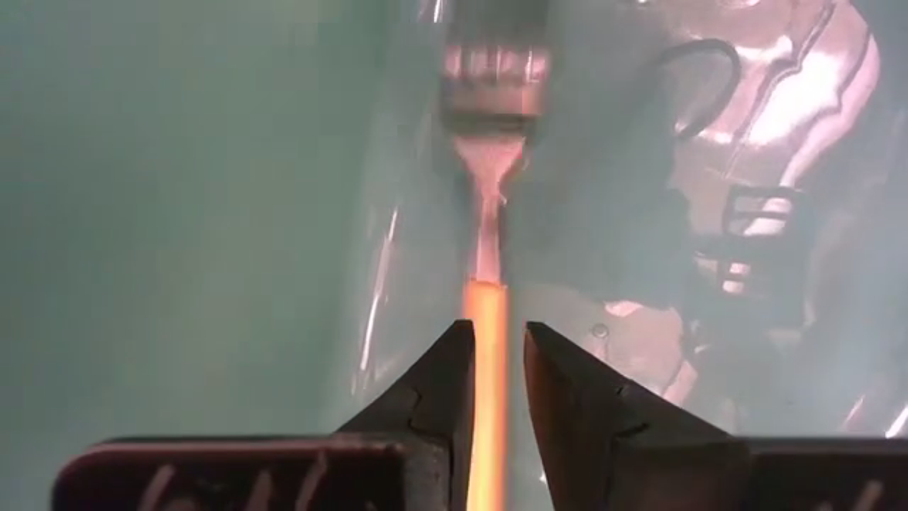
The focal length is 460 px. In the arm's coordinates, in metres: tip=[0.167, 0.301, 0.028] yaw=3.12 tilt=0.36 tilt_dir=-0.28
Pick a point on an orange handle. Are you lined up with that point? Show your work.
Orange handle: at (487, 354)
Where the gripper would land: (521, 308)
Offset right in the picture ~ -0.004 m
Offset up in the picture ~ -0.005 m
Picture right, in the arm's axes = (cos(yaw), sin(yaw)) = (cos(3.12), sin(3.12)) = (-1.000, 0.022)
Picture up, in the arm's axes = (-sin(yaw), cos(yaw)) = (-0.022, -1.000)
Move = offset right * picture right + offset up * picture up = -0.004 * (-1.000, 0.022) + (-0.005) * (-0.022, -1.000) = (0.004, 0.005) m
Target = tip + move = (0.167, 0.301) + (0.004, 0.005) = (0.171, 0.306) m
Length of the move = sqrt(0.004**2 + 0.005**2) = 0.006 m
Lined up (within 0.02 m)? 0.006 < 0.02, so yes
